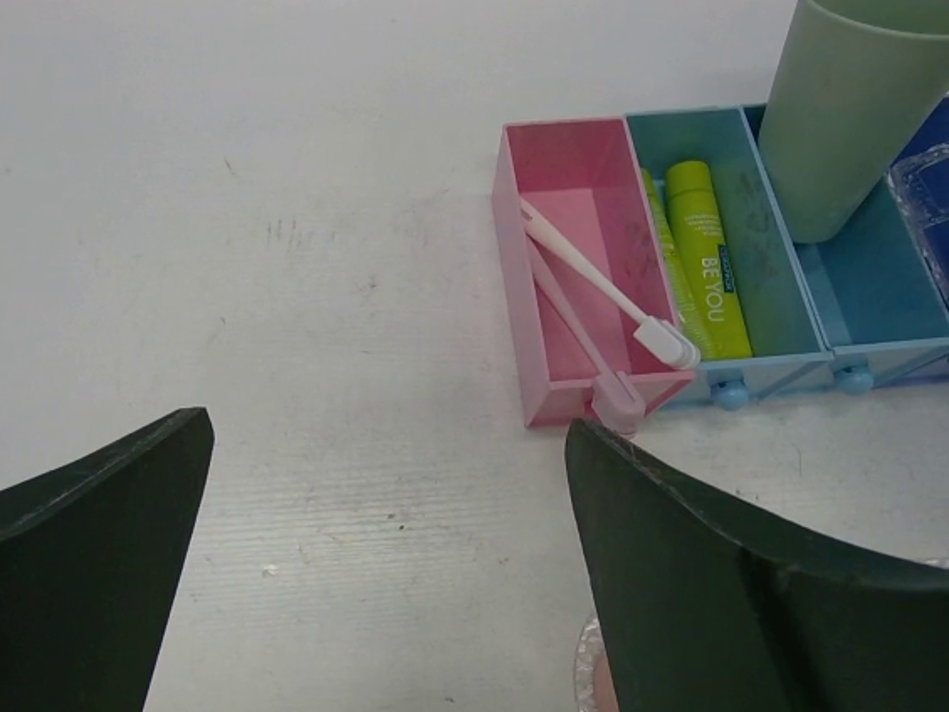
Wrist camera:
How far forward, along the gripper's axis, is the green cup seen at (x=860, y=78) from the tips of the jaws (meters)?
0.225
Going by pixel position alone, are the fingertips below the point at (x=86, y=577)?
no
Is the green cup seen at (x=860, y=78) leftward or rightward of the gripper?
right
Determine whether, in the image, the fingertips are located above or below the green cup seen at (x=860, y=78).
below
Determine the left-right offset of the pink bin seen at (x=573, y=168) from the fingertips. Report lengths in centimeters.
right: 10.8
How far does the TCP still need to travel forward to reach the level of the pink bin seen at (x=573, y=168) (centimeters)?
28.3
